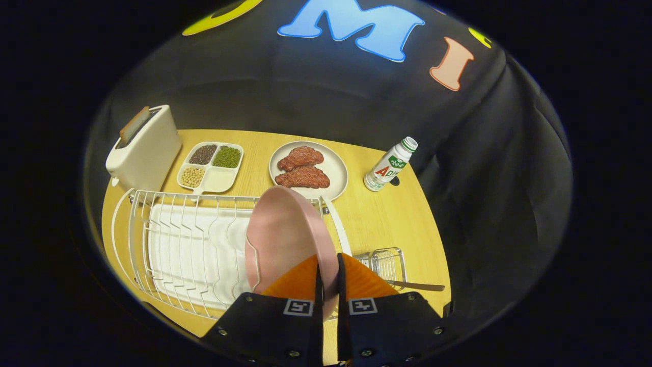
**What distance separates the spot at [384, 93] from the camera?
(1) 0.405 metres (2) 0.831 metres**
1

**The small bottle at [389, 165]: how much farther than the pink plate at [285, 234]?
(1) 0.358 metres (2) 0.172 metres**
2

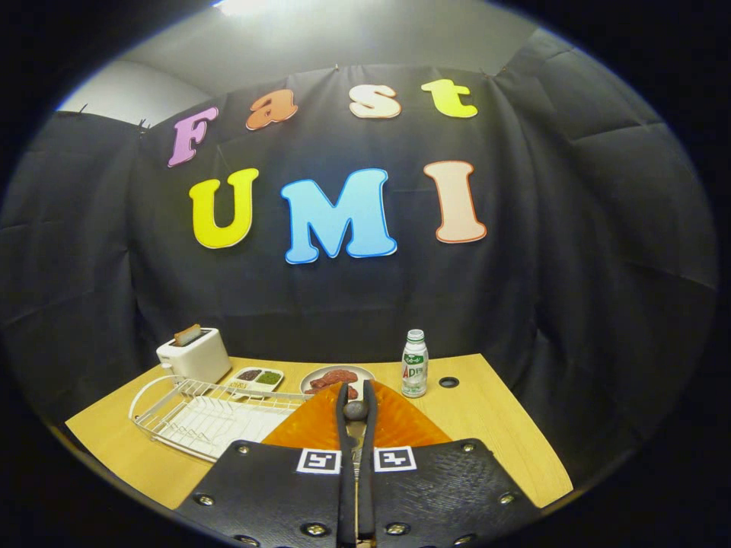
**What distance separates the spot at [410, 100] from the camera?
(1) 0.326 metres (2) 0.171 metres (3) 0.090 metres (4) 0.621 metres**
4

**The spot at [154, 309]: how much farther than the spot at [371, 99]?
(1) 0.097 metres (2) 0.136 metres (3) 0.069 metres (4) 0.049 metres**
2

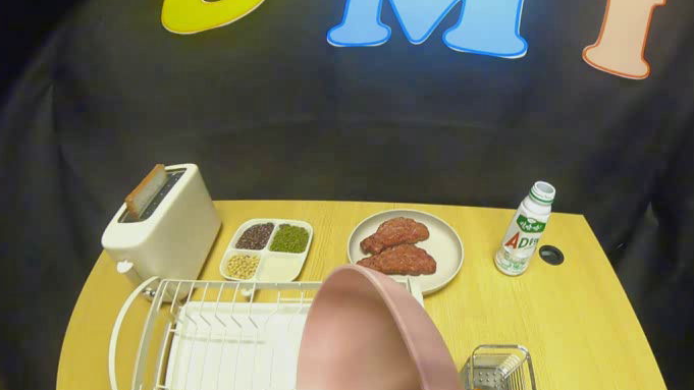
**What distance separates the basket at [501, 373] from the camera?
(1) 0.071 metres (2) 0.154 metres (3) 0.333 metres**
3

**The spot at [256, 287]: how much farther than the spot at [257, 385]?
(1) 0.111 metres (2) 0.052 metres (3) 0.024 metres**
1

